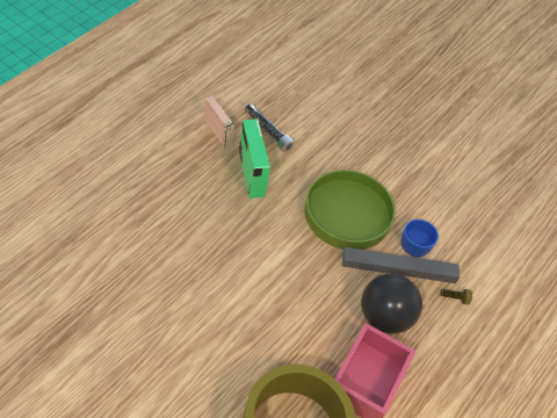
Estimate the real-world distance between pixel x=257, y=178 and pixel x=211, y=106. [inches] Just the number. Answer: 4
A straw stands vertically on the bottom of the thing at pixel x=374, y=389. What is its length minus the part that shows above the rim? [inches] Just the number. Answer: 1
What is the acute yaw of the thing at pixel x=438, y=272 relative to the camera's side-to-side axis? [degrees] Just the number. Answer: 5
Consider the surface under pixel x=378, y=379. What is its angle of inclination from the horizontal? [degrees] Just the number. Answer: 0
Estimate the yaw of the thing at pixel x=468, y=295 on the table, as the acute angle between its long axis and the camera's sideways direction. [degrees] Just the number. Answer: 7
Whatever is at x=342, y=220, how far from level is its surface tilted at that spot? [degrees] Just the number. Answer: 0
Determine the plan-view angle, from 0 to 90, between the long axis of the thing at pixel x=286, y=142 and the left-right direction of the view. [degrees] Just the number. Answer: 51
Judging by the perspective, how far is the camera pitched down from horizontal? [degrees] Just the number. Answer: 54
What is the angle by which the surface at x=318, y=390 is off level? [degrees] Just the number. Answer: 90
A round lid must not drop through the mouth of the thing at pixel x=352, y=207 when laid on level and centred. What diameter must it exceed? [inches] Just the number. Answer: 4
